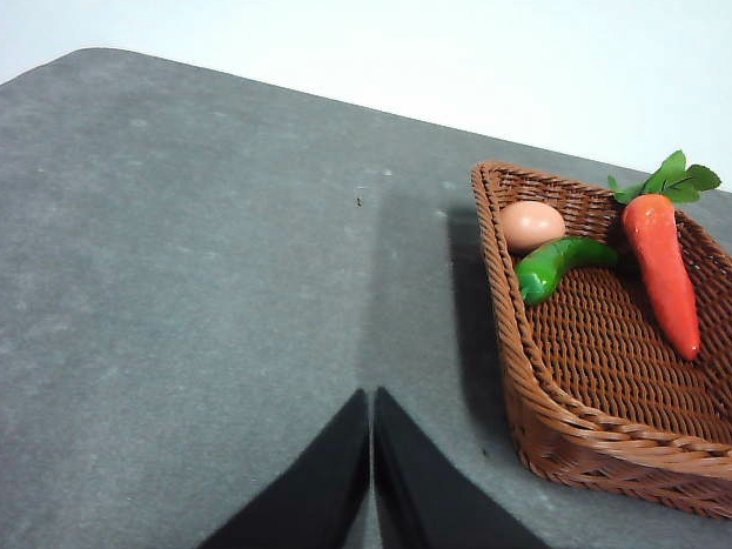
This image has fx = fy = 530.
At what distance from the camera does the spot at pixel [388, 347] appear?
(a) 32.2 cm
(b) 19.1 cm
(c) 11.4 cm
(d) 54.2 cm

(a) 32.2 cm

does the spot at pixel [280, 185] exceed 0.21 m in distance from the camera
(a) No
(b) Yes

(b) Yes

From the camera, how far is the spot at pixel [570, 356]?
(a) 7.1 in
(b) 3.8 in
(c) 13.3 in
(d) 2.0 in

(c) 13.3 in

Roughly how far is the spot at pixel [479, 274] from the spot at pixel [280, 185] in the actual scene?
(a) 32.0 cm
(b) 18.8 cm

(b) 18.8 cm

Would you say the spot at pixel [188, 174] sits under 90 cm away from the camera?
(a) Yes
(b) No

(a) Yes

